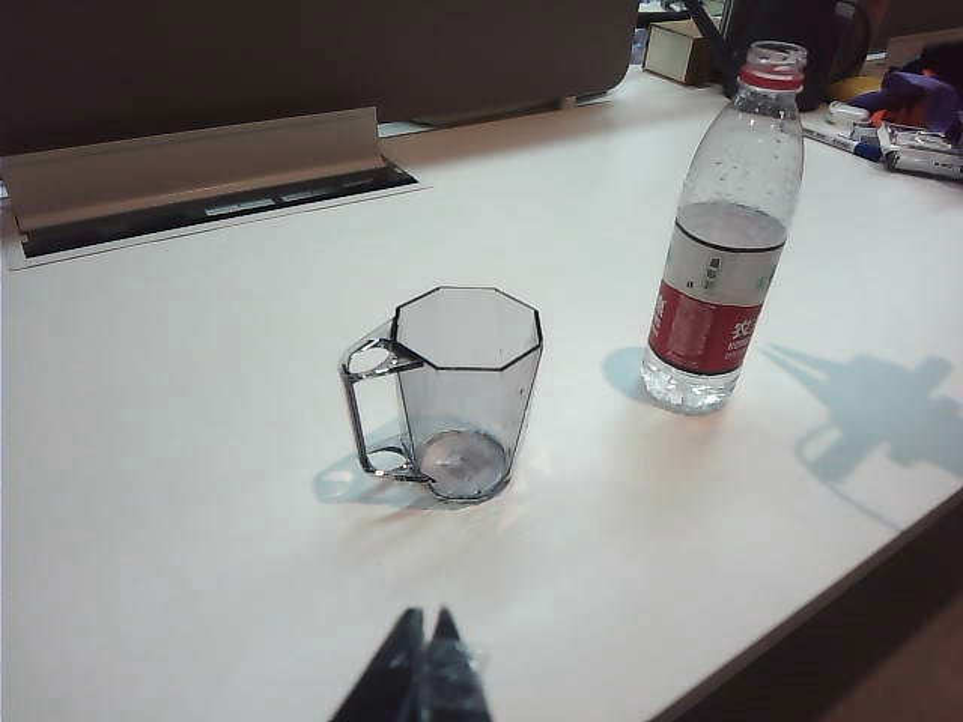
1. How far off is the smoky grey mug at pixel <464, 378> from the hand's fingertips?
23.9 centimeters
2. Could you tell me how far to the left or right the bottle at pixel <721, 271> is from the fingers?
13.9 centimeters right
3. Approach-axis distance from fingertips to the bottle at pixel <721, 271>, please.
31.2 centimeters
